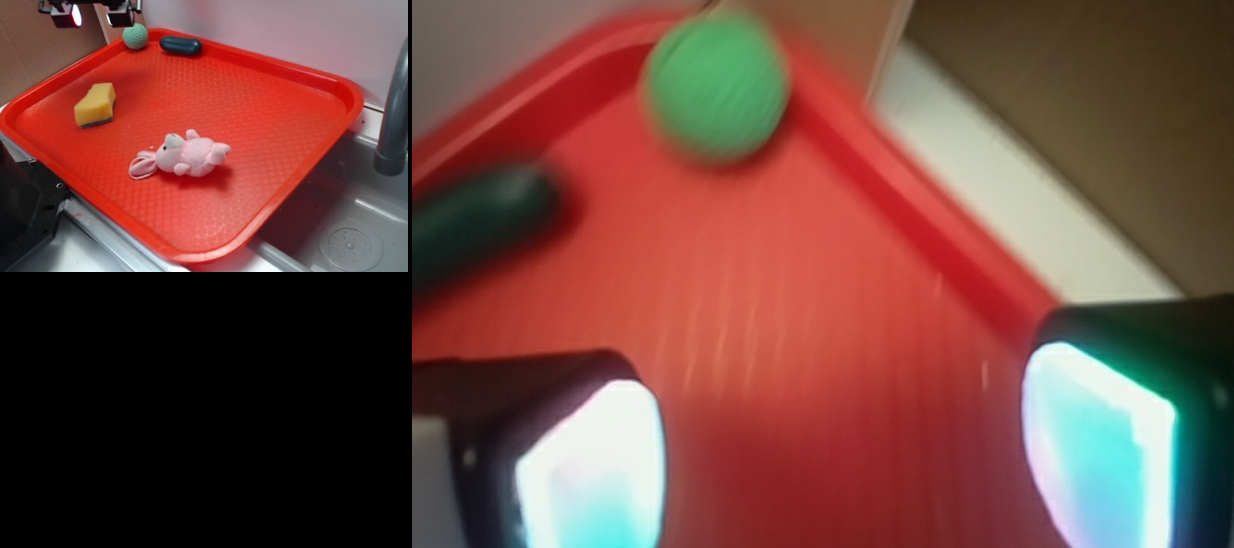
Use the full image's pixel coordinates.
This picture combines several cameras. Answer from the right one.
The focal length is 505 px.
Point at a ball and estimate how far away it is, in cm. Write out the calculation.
Position in the image: (716, 86)
Endpoints: (685, 21), (751, 153)
Size in pixels = √((751 - 685)² + (153 - 21)²) = 148 px
True size ≈ 3.9 cm
Distance = focal length · true size / size in pixels = 505 · 3.9 / 148 = 13.3 cm
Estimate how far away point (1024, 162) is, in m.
0.17
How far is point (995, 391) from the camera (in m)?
0.14
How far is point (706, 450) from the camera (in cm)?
12.2
